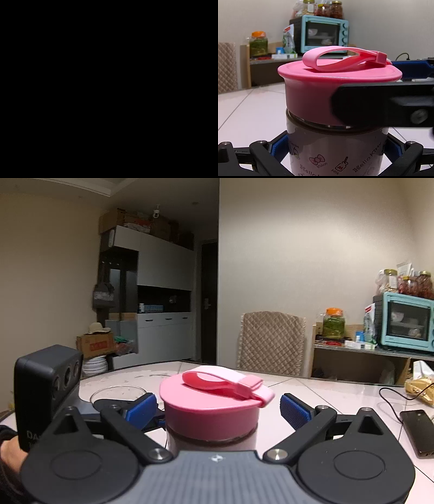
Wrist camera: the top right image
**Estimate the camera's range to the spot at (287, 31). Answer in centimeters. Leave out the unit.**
119.1

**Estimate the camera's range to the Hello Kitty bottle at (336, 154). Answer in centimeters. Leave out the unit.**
8.9

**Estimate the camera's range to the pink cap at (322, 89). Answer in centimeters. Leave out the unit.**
8.0

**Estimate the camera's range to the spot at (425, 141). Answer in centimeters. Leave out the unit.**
25.6

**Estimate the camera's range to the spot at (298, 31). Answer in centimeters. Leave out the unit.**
120.2

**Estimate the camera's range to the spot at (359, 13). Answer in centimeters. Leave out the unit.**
125.9

